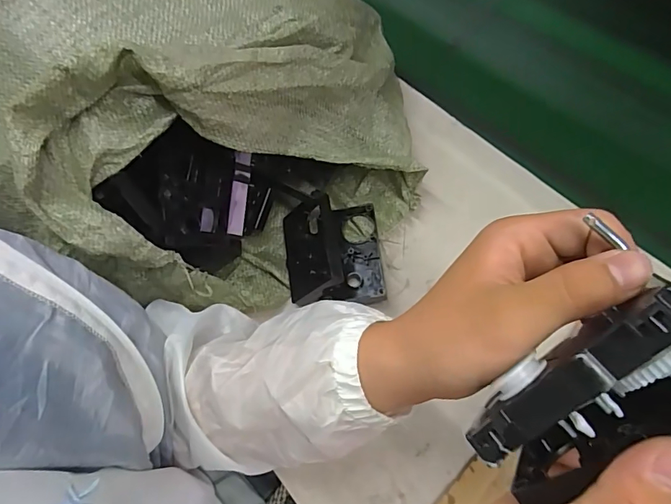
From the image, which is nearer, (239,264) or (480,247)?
(480,247)

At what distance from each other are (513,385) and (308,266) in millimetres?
283

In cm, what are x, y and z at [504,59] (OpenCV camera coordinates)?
(22.6, -25.6, 59.7)

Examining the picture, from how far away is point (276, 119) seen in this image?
1.277 ft

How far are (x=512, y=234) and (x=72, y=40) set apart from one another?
0.382m

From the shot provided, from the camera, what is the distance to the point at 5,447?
0.194 metres

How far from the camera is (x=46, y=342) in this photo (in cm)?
23.3

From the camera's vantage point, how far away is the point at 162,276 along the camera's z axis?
0.395 m

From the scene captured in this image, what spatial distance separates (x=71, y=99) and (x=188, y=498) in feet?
1.008

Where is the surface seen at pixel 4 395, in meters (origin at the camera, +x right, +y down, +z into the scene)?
(-0.149, 0.065, 0.201)

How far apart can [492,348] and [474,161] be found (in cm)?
34.9

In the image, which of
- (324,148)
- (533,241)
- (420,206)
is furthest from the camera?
(420,206)

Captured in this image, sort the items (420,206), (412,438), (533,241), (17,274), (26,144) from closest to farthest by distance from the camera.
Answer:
(533,241) < (17,274) < (26,144) < (412,438) < (420,206)

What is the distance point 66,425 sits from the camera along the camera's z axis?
22.0cm

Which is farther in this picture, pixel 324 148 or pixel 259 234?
pixel 259 234

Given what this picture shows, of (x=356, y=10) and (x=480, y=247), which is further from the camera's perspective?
(x=356, y=10)

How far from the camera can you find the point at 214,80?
1.105 ft

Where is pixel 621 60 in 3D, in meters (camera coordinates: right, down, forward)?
(0.370, -0.248, 0.579)

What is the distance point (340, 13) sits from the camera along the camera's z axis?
0.438 meters

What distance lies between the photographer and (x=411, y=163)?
1.481ft

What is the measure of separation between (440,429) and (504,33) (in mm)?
530

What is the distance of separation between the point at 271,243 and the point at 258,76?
18.0cm

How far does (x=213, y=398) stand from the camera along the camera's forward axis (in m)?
0.306
